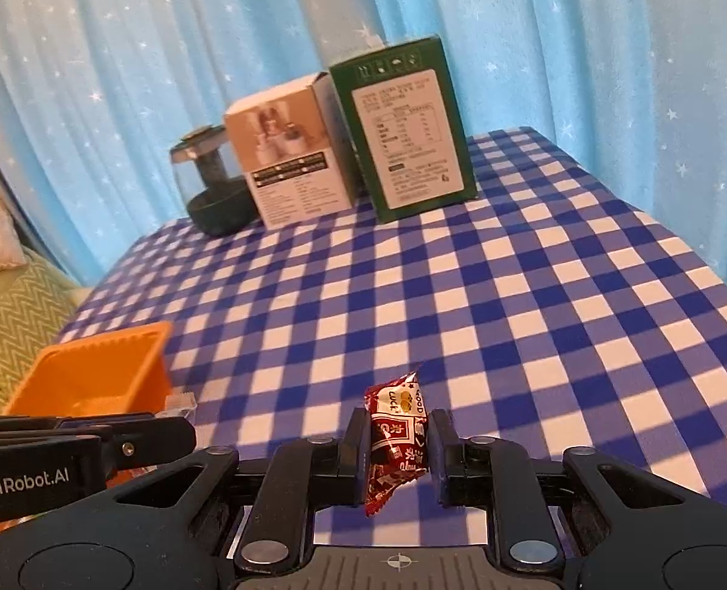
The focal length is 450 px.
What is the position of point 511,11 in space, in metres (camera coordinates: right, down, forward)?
(0.232, -0.468, 0.616)

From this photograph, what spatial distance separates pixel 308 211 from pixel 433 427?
1.806 ft

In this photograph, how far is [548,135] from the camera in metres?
0.751

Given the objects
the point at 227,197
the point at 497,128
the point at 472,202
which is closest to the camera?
the point at 472,202

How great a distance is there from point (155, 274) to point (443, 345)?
50.5cm

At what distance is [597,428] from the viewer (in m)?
0.251

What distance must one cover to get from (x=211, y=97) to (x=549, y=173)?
708mm

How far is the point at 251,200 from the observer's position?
701mm

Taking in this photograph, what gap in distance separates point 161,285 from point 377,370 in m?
0.416

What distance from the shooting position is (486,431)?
282 mm

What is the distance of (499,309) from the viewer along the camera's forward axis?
37.2cm

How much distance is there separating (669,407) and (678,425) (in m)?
0.016

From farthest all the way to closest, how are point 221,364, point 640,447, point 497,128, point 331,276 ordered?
1. point 497,128
2. point 331,276
3. point 221,364
4. point 640,447

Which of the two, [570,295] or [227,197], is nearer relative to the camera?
[570,295]

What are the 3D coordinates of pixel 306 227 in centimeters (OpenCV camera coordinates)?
(-7.7, -9.1, 61.7)

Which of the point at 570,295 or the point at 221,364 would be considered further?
the point at 221,364

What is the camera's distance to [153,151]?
1.024 meters

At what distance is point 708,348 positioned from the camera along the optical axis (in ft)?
0.851

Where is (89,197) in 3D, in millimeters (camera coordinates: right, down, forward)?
(-840, -301, 1194)

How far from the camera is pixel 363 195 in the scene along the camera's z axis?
0.659m

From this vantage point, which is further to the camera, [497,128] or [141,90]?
[141,90]

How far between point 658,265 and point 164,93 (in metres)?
1.012

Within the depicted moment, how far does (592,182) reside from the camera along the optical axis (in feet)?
1.600
